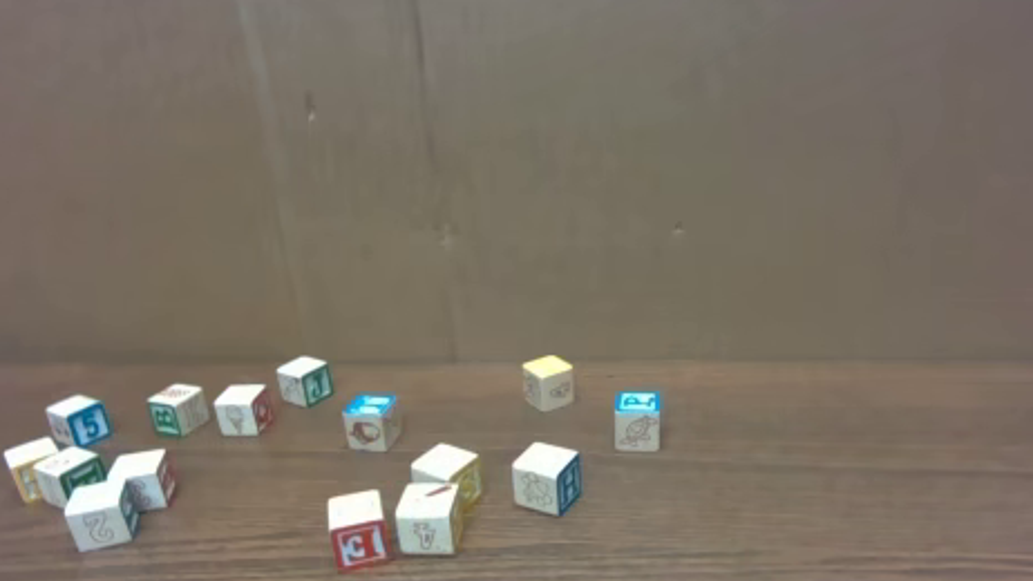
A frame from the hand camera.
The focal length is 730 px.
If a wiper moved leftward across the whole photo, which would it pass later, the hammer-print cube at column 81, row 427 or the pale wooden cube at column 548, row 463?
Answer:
the hammer-print cube
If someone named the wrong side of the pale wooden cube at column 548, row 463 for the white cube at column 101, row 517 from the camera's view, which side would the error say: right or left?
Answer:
right
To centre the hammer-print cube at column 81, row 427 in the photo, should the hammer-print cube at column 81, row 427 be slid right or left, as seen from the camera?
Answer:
right
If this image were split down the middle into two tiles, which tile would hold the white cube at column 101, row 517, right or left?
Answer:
left
